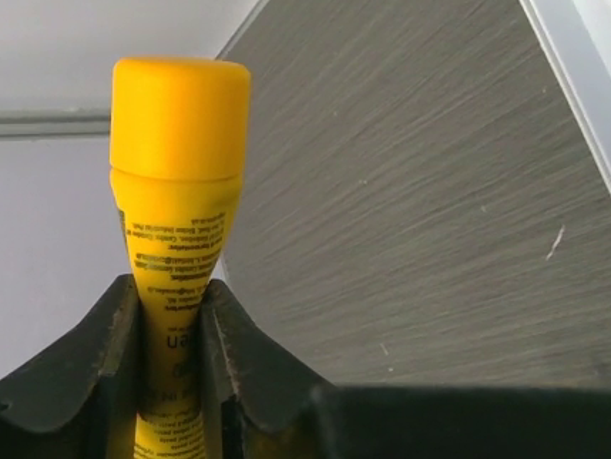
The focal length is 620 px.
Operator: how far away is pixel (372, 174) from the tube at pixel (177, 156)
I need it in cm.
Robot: 44.2 centimeters
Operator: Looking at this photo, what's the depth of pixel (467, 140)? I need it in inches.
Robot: 18.4 inches
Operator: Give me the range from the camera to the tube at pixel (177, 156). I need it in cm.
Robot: 11.5 centimeters
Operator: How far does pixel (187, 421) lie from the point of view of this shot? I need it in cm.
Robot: 13.3 centimeters
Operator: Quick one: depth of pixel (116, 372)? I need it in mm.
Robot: 84 millimeters
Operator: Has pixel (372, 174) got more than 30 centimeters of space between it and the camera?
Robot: yes
